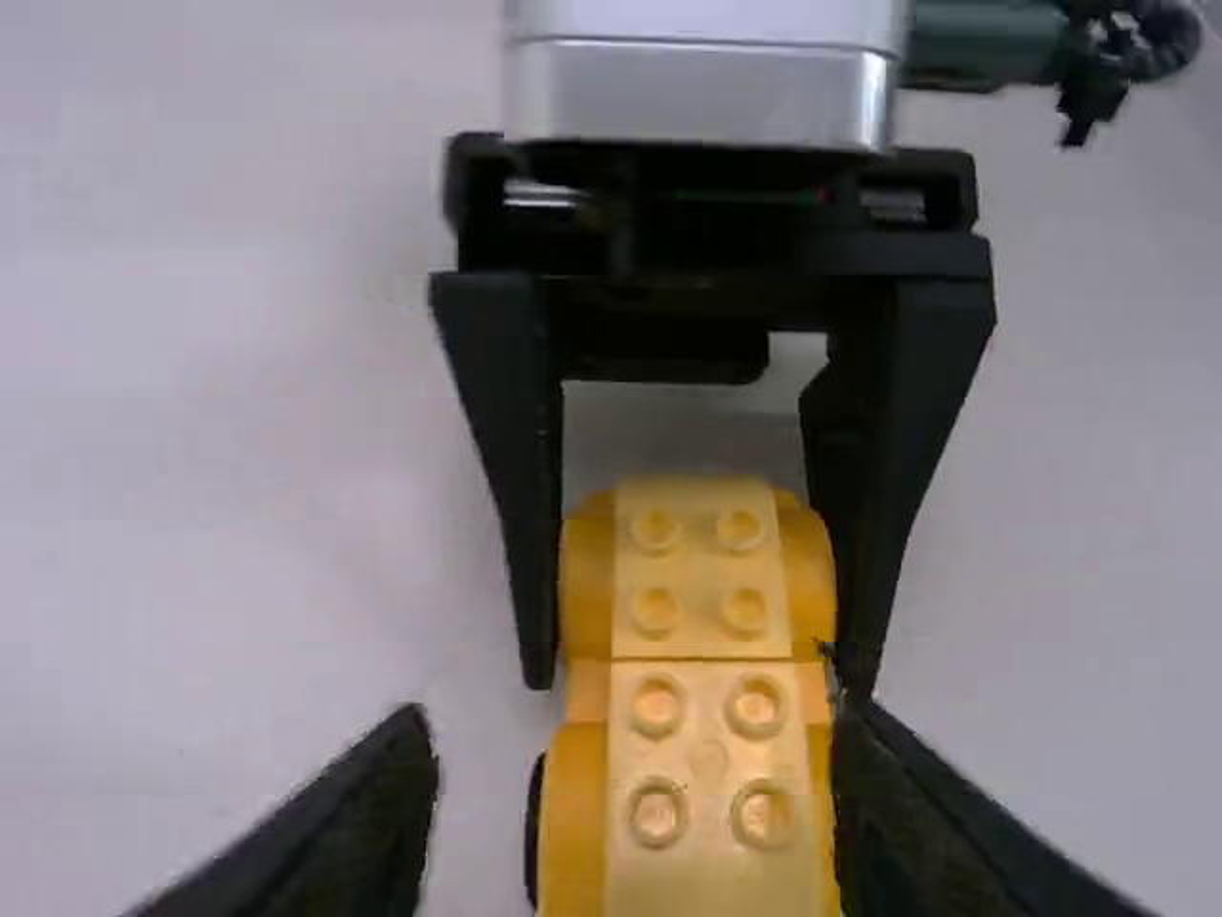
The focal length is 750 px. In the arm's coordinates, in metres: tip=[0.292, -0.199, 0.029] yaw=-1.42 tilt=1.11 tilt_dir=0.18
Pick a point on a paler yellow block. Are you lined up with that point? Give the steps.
Paler yellow block: pixel (684, 803)
Spot straight below the gripper: (643, 788)
Offset right in the image ≈ 0.007 m
Offset up in the image ≈ -0.003 m
Image right, in the arm's axes = (cos(yaw), sin(yaw)) = (cos(-1.42), sin(-1.42)) = (0.150, -0.989)
Image up, in the arm's axes = (-sin(yaw), cos(yaw)) = (0.989, 0.150)
Move = offset right × image right + offset up × image up = 0.007 × (0.150, -0.989) + (-0.003) × (0.989, 0.150) = (-0.002, -0.007) m
Goal = tip + move = (0.292, -0.199) + (-0.002, -0.007) = (0.290, -0.206) m
Distance to move = √((-0.002)² + (-0.007)²) = 0.007 m
Lined up (within 0.02 m)? 0.007 < 0.02, so yes
